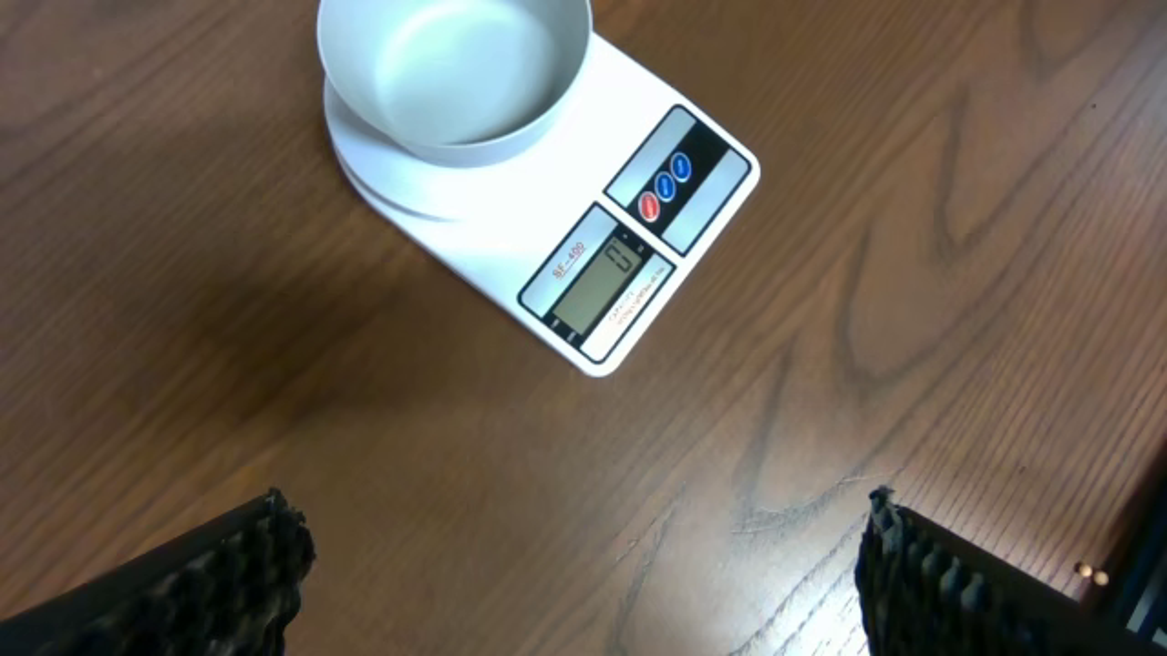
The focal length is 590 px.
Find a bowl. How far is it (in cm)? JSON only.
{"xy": [456, 68], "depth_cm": 29.4}
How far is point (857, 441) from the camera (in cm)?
31.7
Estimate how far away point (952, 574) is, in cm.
7.6
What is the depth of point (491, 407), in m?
0.310
